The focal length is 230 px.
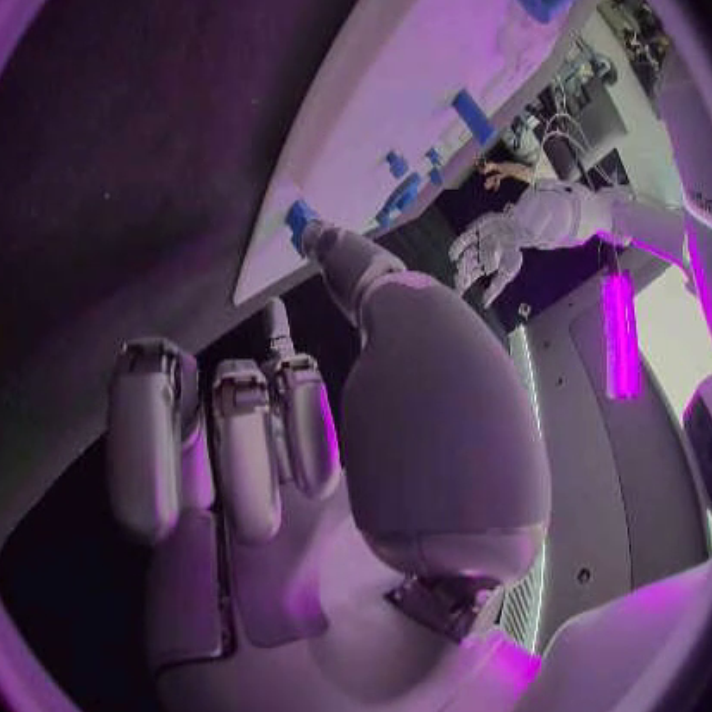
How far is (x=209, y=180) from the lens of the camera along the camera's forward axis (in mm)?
72

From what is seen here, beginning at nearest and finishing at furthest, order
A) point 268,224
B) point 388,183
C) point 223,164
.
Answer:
point 223,164 → point 268,224 → point 388,183

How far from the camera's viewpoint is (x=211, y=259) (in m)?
0.12

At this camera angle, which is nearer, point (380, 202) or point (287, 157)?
point (287, 157)

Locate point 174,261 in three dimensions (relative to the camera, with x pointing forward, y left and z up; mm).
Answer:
(91, 91, 37)

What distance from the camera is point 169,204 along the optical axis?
6.5cm

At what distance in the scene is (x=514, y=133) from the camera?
1.06 m

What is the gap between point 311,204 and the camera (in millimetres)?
135

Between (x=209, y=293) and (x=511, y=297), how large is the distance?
338.5cm

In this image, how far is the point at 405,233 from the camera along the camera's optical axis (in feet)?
5.06

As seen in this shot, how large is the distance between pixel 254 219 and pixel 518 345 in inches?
125.40

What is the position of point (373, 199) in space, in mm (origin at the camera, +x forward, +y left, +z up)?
(225, -20, 133)

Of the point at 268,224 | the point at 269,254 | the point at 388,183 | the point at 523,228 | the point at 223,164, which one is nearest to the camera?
the point at 223,164

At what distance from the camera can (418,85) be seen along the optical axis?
0.274ft

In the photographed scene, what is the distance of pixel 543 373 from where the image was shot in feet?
6.34

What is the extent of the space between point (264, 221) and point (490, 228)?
40.2cm

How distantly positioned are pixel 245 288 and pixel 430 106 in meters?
0.17

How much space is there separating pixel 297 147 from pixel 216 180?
0.04 metres

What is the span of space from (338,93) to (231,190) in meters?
0.06

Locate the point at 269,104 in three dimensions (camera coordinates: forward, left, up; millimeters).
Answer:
(64, 32, 76)

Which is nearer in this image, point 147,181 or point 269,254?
point 147,181

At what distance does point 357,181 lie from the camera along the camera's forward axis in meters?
0.15

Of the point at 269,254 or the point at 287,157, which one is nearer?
the point at 287,157
